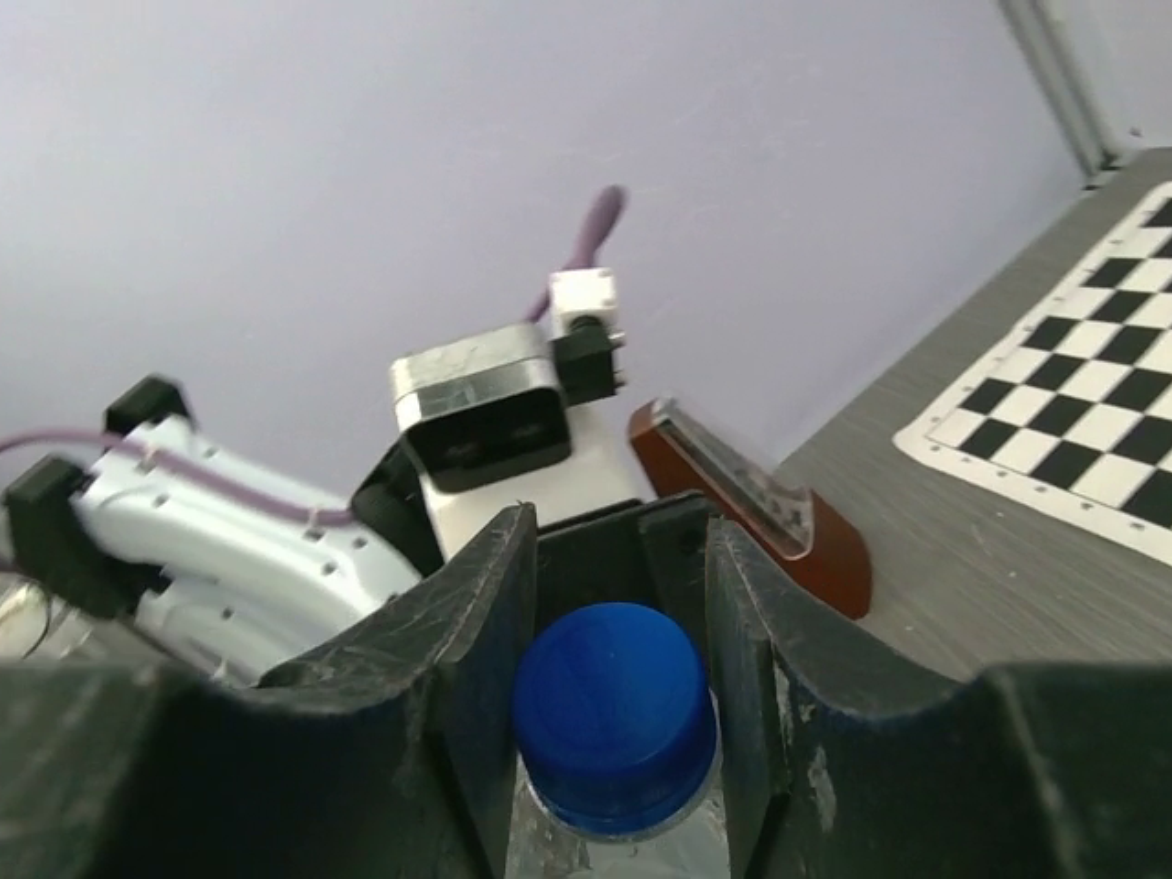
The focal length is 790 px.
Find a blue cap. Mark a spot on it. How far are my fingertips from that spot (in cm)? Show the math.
Where the fingertips would meet: pixel (619, 531), depth ≈ 14.9 cm
Blue cap: pixel (612, 704), depth ≈ 11.0 cm
Forward = object depth - fingertip depth = 11.0 - 14.9 = -3.9 cm
Right of the fingertips ≈ 0.0 cm
Down from the fingertips ≈ 2.0 cm
Straight-line distance = √(forward² + right² + down²) = √((-3.9)² + 0.0² + 2.0²) = 4.4 cm
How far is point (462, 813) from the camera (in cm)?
8.5
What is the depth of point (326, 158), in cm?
66.9
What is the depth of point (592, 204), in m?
0.721
